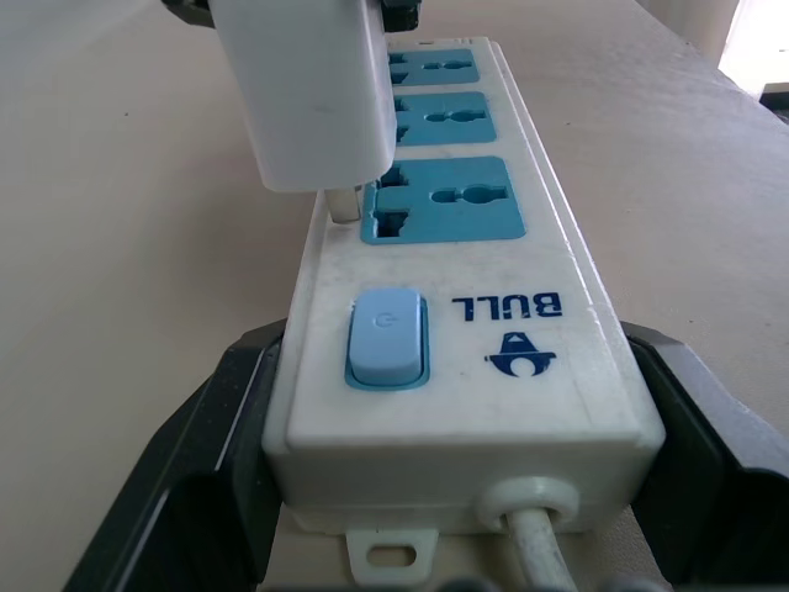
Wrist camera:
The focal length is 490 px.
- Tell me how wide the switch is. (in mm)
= 11
